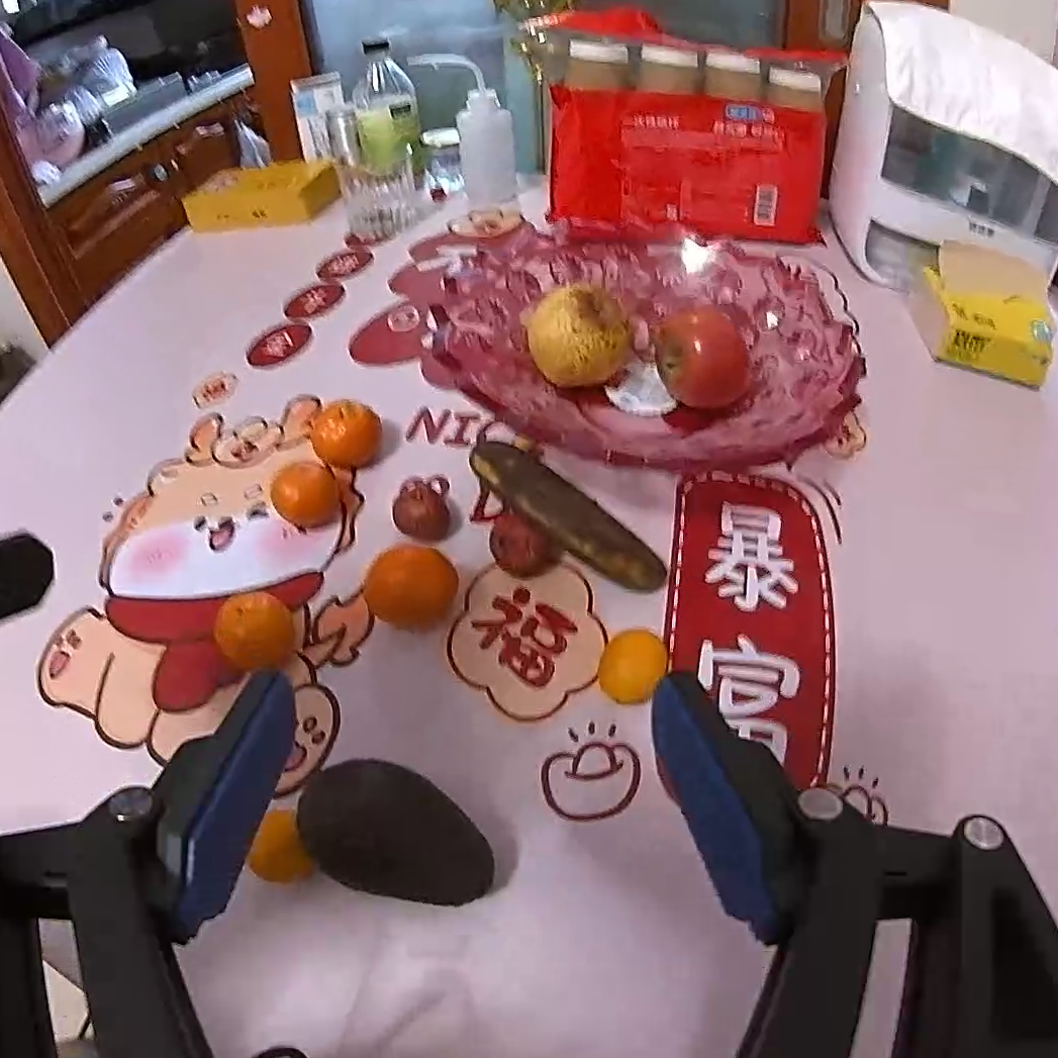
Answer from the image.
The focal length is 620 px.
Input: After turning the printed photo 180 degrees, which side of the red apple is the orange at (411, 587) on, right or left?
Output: right
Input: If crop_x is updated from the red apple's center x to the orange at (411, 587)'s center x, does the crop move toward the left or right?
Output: left
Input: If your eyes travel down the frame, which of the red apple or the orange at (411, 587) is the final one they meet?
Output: the orange
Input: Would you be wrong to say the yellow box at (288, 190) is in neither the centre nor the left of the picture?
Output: yes
